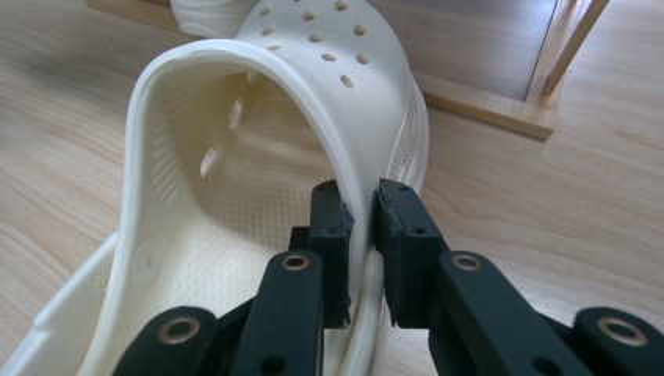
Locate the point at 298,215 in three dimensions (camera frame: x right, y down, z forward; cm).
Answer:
(-1.8, 1.6, 19.1)

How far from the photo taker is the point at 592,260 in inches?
7.01

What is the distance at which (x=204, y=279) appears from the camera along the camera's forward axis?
0.169 metres

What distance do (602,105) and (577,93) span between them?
1.8cm

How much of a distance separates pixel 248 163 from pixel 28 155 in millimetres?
183

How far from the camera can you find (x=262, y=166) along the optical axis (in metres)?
0.199

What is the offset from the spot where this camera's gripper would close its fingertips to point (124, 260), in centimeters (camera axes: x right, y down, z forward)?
(-8.2, 1.9, 0.7)

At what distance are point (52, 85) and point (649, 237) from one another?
445mm

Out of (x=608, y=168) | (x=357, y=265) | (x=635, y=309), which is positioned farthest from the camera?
(x=608, y=168)

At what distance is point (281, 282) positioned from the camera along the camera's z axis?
64 mm

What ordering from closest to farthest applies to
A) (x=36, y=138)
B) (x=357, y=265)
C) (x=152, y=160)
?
(x=357, y=265)
(x=152, y=160)
(x=36, y=138)

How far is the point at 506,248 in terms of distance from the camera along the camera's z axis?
185mm

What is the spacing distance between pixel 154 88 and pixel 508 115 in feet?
0.696

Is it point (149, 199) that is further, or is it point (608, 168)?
point (608, 168)

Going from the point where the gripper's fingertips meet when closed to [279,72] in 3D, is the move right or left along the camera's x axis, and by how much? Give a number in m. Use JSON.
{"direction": "left", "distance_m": 0.023}

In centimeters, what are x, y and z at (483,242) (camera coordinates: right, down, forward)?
(8.4, 3.0, 18.8)

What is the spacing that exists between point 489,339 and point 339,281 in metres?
0.034

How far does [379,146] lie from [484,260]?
0.069m

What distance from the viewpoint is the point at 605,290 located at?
170 mm

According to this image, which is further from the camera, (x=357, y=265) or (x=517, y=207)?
(x=517, y=207)

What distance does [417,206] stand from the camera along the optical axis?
0.088m

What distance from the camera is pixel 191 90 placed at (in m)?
0.128

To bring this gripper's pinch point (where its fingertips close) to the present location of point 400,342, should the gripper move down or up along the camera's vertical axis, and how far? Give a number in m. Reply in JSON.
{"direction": "down", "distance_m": 0.068}

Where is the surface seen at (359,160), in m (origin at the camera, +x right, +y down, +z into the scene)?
(0.008, -0.008, 0.098)

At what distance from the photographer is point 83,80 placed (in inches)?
11.62

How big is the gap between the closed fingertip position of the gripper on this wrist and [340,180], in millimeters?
21

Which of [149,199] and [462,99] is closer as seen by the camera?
[149,199]
